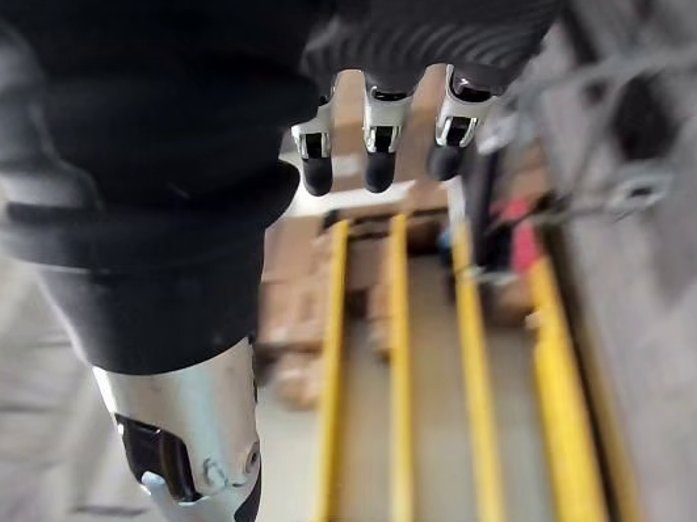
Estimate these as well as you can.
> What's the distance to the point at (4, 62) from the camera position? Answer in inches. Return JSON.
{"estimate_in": 1.6}
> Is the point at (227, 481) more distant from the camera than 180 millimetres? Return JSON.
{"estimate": false}
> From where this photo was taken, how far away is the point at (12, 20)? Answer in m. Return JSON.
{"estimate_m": 0.036}
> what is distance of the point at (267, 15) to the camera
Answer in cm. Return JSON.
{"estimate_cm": 4.6}
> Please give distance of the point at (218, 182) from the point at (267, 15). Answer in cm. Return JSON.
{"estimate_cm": 2.3}
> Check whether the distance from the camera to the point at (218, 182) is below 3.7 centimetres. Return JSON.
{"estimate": false}
